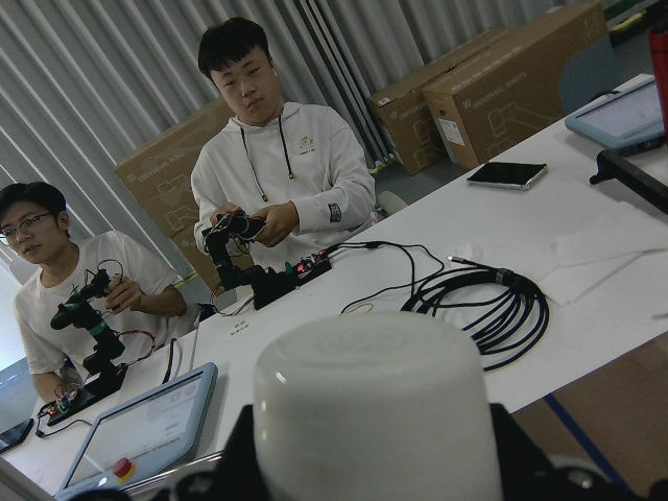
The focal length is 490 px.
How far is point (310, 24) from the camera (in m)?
2.96
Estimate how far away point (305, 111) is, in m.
1.50
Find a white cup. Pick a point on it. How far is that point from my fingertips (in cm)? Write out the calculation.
Where the fingertips would meet: pixel (371, 425), depth ≈ 16.0 cm
White cup: pixel (372, 407), depth ≈ 10.2 cm
Ahead = object depth − fingertip depth = 10.2 − 16.0 = -5.8 cm
Right of the fingertips ≈ -0.4 cm
Down from the fingertips ≈ -2.5 cm
Distance = √(ahead² + right² + down²) = √((-5.8)² + (-0.4)² + (-2.5)²) = 6.3 cm
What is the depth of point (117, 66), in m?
2.87
